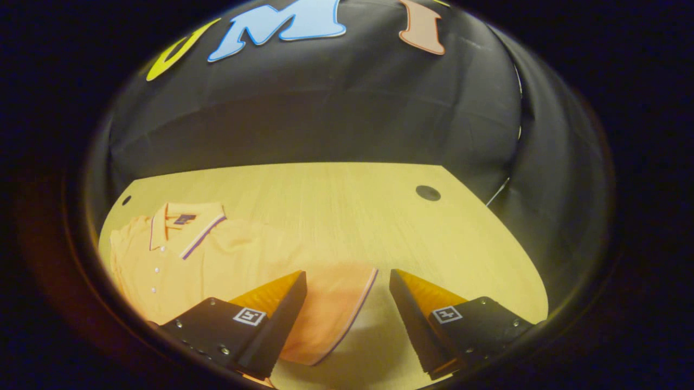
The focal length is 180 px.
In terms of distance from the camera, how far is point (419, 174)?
36.8 centimetres

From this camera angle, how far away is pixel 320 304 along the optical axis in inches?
5.43

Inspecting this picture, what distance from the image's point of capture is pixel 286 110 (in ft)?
1.017

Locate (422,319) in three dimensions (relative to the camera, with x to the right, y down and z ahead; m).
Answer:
(0.042, 0.078, 0.068)

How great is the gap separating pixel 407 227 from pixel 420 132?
307 mm

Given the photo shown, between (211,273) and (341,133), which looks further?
(341,133)

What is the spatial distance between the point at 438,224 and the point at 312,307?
0.218 metres

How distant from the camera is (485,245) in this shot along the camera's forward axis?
0.671 feet

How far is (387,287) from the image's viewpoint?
159 millimetres

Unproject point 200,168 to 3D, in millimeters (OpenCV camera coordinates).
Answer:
(-391, -93, 330)

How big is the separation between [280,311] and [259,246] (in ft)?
0.414

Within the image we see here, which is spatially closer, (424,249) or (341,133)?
(424,249)

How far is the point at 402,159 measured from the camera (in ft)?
1.415

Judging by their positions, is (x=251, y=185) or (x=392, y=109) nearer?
(x=251, y=185)

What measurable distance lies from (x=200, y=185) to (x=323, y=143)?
301 millimetres

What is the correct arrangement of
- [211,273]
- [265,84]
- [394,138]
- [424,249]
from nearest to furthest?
[211,273], [424,249], [265,84], [394,138]

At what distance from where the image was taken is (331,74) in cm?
27.6

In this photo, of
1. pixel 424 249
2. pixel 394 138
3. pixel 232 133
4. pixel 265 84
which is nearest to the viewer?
pixel 424 249

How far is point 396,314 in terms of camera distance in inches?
5.20

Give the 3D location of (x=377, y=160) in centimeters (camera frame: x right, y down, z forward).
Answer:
(7.4, -11.3, 42.2)

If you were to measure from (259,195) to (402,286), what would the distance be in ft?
0.841

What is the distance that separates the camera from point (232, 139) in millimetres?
317

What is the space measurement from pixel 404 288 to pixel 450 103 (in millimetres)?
500
